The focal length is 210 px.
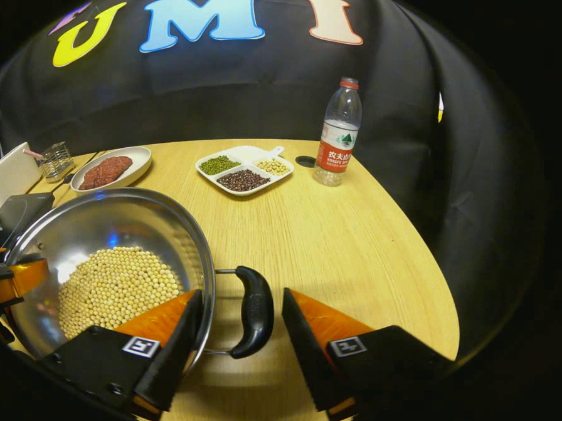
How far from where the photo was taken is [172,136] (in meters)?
0.500

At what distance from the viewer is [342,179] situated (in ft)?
1.312

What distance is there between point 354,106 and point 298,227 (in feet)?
0.783

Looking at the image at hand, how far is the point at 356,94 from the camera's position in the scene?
0.874ft

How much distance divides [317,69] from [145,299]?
666 millimetres

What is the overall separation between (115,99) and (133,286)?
617 mm

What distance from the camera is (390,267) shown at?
0.232 meters

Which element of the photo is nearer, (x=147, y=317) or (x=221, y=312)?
(x=147, y=317)

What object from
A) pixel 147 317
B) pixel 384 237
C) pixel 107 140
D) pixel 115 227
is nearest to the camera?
pixel 147 317

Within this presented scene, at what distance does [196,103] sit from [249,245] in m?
0.478

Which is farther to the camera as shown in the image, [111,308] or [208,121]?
[208,121]

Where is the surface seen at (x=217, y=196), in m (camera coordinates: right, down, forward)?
(-0.102, -0.026, 0.317)

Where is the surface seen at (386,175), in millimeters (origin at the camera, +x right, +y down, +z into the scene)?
(377, -137, 637)

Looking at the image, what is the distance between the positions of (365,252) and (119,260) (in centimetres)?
31.1

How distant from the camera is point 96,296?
0.127 m

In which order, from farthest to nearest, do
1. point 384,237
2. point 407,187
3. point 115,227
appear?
1. point 407,187
2. point 384,237
3. point 115,227

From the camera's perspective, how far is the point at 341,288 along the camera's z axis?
0.675ft

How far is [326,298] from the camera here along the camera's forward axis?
0.638 feet

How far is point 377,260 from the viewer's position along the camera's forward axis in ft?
0.790

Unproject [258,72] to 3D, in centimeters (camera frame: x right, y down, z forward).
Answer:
(-4.0, -42.0, 42.3)

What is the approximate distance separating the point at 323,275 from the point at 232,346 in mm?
132

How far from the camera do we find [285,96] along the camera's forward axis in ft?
1.584

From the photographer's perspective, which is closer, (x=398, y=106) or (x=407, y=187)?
(x=398, y=106)
